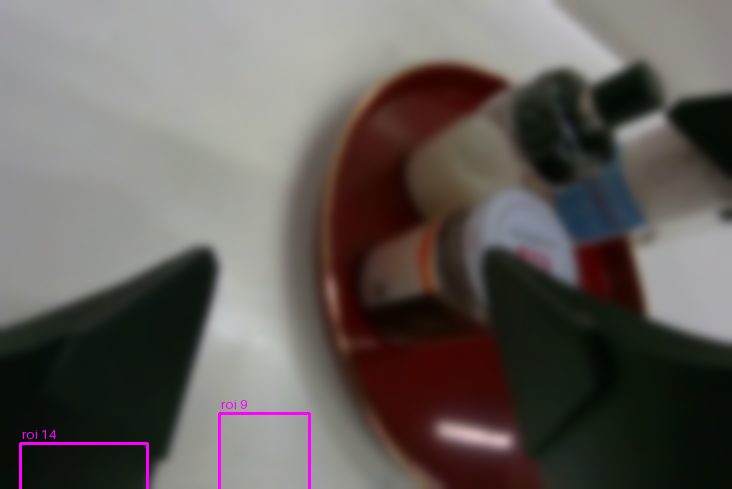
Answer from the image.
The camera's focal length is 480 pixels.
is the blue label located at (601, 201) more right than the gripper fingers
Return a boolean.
true
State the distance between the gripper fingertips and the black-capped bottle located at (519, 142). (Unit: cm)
12.9
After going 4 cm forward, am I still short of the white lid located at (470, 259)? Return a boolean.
false
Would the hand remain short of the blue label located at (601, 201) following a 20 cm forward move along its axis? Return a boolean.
false
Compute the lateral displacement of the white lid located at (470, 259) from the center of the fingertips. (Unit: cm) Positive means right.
4.9
